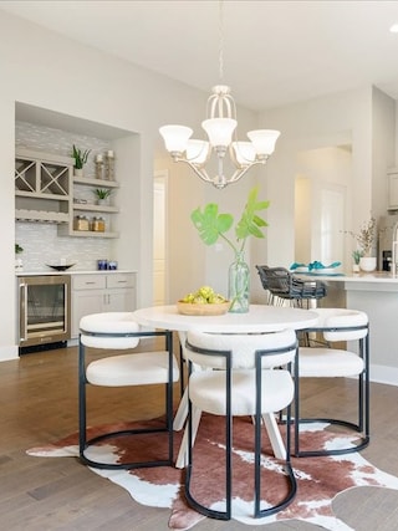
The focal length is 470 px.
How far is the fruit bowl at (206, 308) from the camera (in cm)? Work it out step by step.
Edge pixels: (177, 308), (228, 308)
Real size ≈ 27.3 cm
Apparent size = 228 - 177 = 51 px
Distance = focal length * real size / apparent size = 470 * 27.3 / 51 = 251.6 cm
